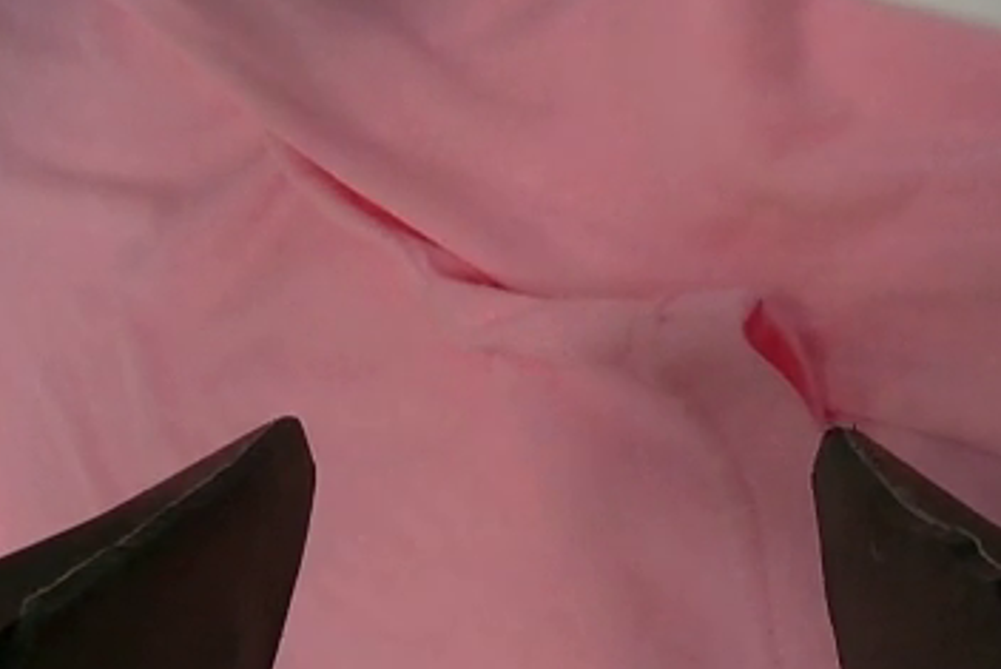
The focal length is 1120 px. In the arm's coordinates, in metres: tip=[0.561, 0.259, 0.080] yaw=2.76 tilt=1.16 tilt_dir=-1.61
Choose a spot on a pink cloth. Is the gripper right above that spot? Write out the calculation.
Pink cloth: at (541, 195)
Spot straight below the gripper: (771, 459)
Gap right in the picture ≈ -0.051 m
Gap up in the picture ≈ 0.055 m
Picture right, in the arm's axes = (cos(yaw), sin(yaw)) = (cos(2.76), sin(2.76)) = (-0.928, 0.372)
Picture up, in the arm's axes = (-sin(yaw), cos(yaw)) = (-0.372, -0.928)
Move = gap right * picture right + gap up * picture up = -0.051 * (-0.928, 0.372) + 0.055 * (-0.372, -0.928) = (0.027, -0.070) m
Goal = tip + move = (0.561, 0.259) + (0.027, -0.070) = (0.588, 0.189) m
Distance to move = sqrt(0.027^2 + (-0.070)^2) = 0.075 m
Lined up (within 0.02 m)? 0.075 >= 0.02, so no
